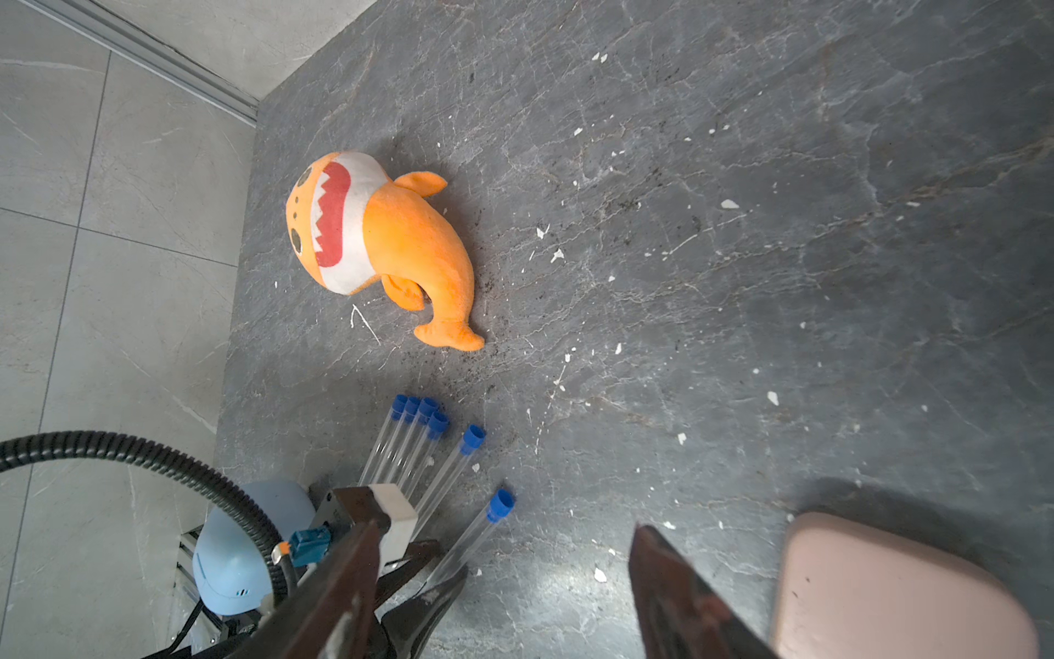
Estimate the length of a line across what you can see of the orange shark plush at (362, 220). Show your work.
Real span ≈ 18.0 cm
Edge pixels: (296, 184), (473, 282)
Span in the image = √((473 - 296)² + (282 - 184)²) = 202 px
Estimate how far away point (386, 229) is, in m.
0.29
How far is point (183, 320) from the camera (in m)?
0.61
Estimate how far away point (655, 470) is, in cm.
22.1
